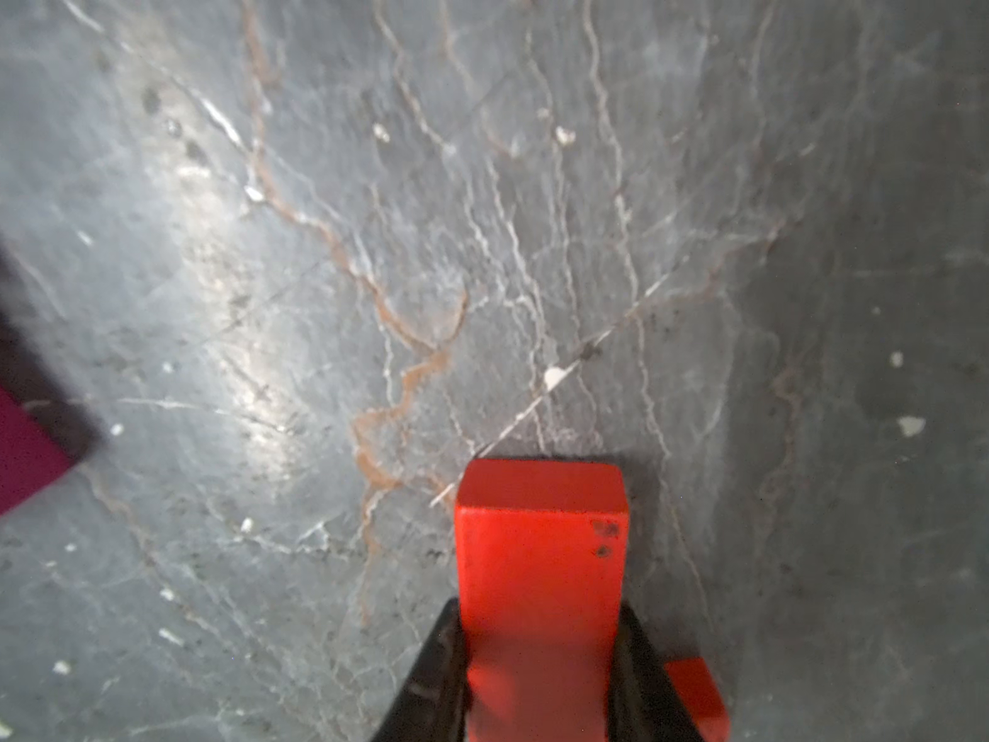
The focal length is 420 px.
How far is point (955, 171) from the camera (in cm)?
7.4
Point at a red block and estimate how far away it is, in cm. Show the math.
Location: (539, 515)
Edges: (460, 603), (618, 609)
Apparent size = √((618 − 460)² + (609 − 603)²) = 158 px
True size ≈ 2.9 cm
Depth = focal length × true size / apparent size = 420 × 2.9 / 158 = 7.7 cm
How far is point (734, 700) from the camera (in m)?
0.12
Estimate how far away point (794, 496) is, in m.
0.10
